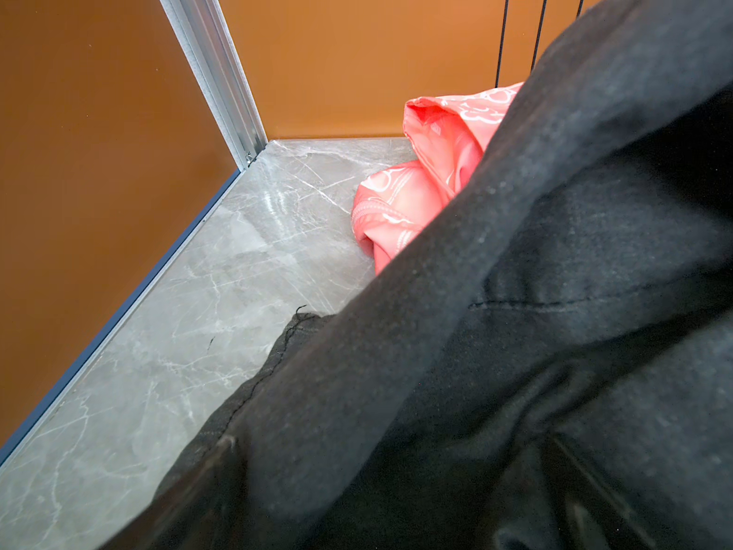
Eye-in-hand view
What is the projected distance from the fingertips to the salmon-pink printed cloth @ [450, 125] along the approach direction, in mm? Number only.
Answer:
165
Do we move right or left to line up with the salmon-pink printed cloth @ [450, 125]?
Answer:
right
